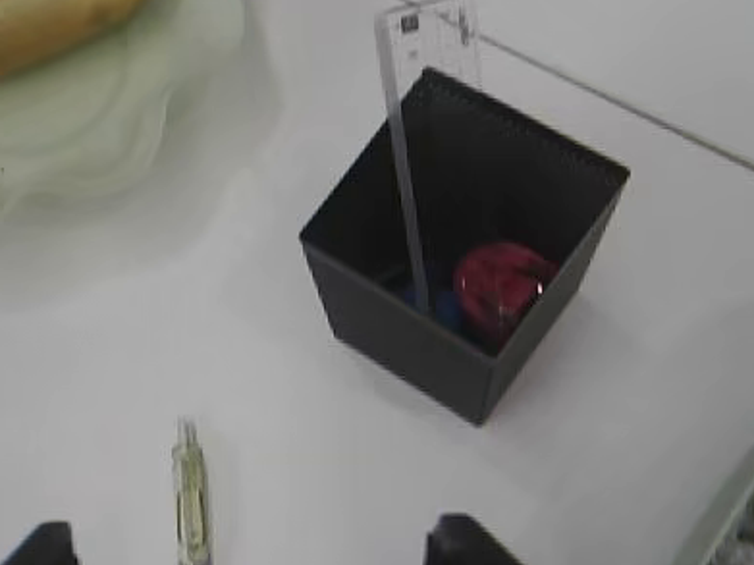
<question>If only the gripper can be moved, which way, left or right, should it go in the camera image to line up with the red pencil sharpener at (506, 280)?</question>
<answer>Right.</answer>
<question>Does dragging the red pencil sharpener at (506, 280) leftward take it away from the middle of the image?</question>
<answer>No.</answer>
